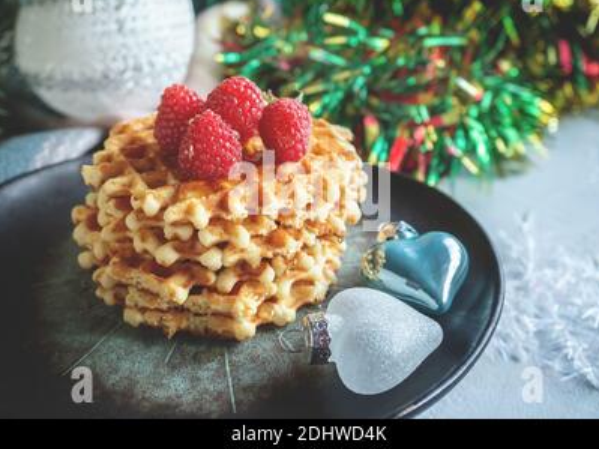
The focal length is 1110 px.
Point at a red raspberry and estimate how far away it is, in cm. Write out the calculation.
Position in the image: (209, 147)
Edges: (197, 177), (219, 116)
Span in the image = √((219 − 197)² + (177 − 116)²) = 65 px
Real span ≈ 2.2 cm
Distance from the camera = focal length × real span ÷ span in the image = 1110 × 2.2 ÷ 65 = 37.6 cm
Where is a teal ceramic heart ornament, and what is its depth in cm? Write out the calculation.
Position in the image: (418, 268)
Edges: (362, 260), (466, 275)
Span in the image = √((466 − 362)² + (275 − 260)²) = 105 px
Real span ≈ 3.6 cm
Distance from the camera = focal length × real span ÷ span in the image = 1110 × 3.6 ÷ 105 = 38.1 cm
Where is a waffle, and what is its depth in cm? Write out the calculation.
Position in the image: (216, 233)
Edges: (78, 242), (358, 218)
Span in the image = √((358 − 78)² + (242 − 218)²) = 281 px
Real span ≈ 9.5 cm
Distance from the camera = focal length × real span ÷ span in the image = 1110 × 9.5 ÷ 281 = 37.5 cm
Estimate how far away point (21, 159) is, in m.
0.47
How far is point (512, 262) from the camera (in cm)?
45.2
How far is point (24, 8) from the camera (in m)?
0.48
